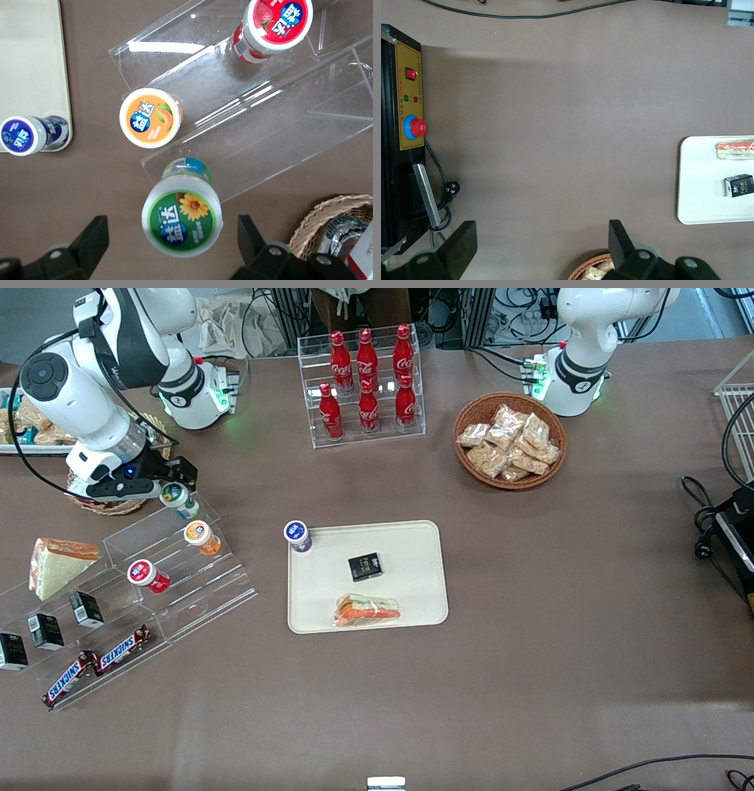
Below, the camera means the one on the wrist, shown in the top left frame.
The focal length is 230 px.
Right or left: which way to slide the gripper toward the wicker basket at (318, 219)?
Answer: Right.
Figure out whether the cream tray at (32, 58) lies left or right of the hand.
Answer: Left.
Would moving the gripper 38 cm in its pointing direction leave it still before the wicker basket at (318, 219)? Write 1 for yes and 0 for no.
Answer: 0
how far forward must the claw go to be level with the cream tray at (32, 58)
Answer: Approximately 23.0 cm.
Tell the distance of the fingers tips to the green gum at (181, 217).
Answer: Approximately 1.0 cm.
